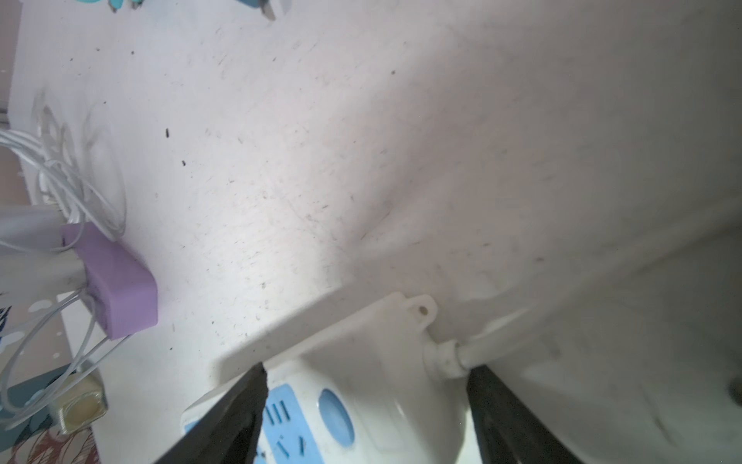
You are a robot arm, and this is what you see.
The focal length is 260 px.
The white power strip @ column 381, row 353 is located 15 mm from the end effector's fingertips.
